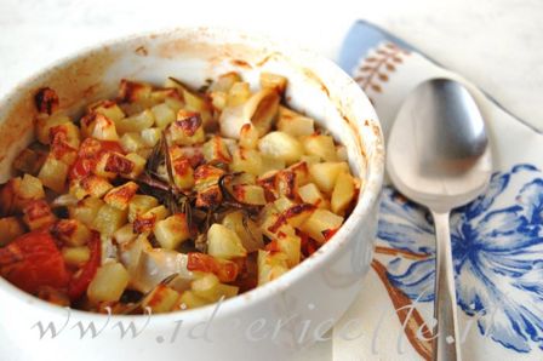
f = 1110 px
Q: What is the true 3D distance from the tomato skin at pixel (86,269) to the baked potato cube at pixel (321,224)?
A: 16.9 centimeters
B: 9.4 centimeters
A: B
Q: width of the baked potato cube at pixel (321,224)?
A: 3.0 centimeters
B: 1.7 centimeters
A: B
Q: I'd like the distance from the camera to the tomato skin at pixel (86,269).
A: 43.1 centimeters
B: 14.5 centimeters
C: 25.0 centimeters
A: A
